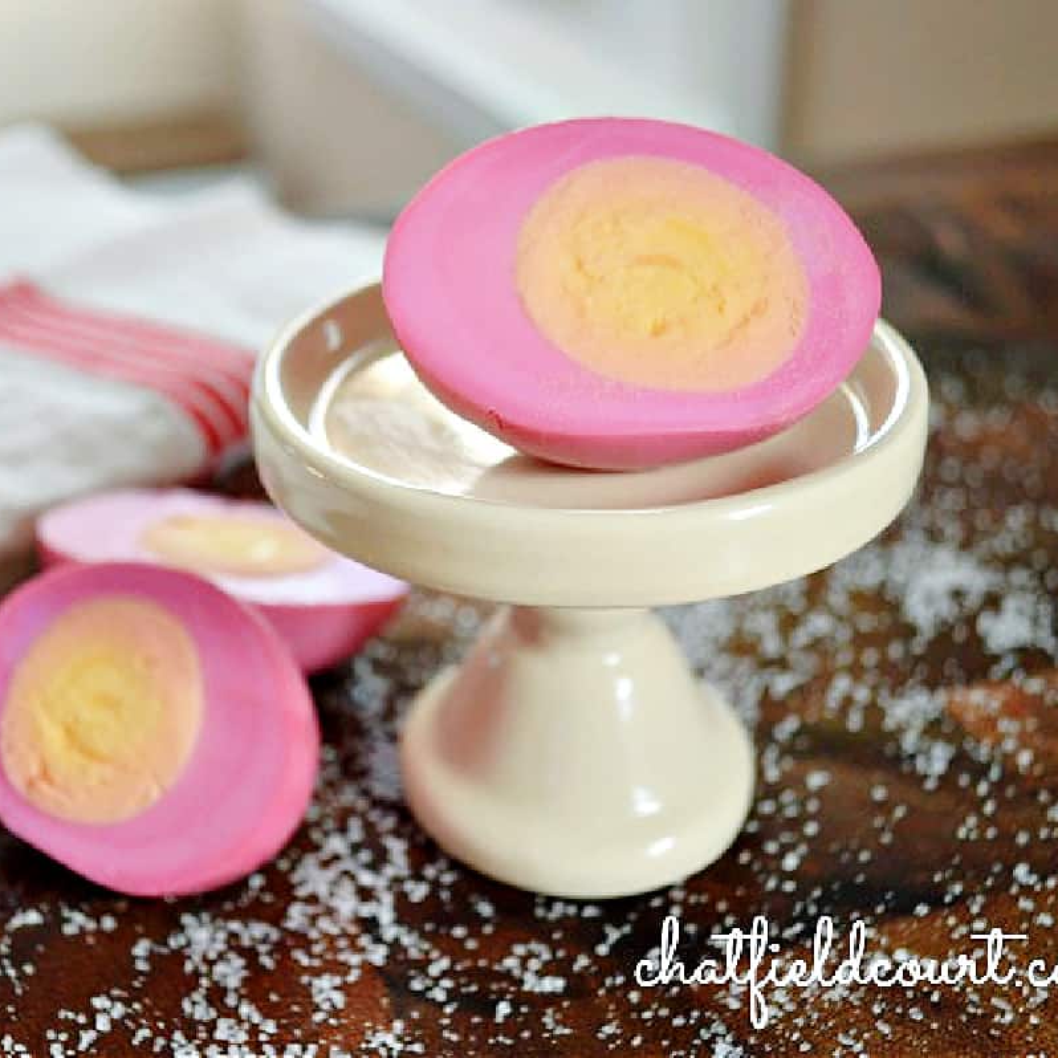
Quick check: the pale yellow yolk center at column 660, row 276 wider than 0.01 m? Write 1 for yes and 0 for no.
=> 1
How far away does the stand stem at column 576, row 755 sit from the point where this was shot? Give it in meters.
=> Estimated at 0.299 m.
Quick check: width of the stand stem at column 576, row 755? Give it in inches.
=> 1.6 in
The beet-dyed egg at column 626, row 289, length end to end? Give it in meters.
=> I'd guess 0.053 m.
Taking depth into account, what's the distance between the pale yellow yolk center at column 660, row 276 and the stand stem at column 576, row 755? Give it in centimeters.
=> About 5.8 cm apart.
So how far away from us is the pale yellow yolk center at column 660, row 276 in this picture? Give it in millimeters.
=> Approximately 277 mm.
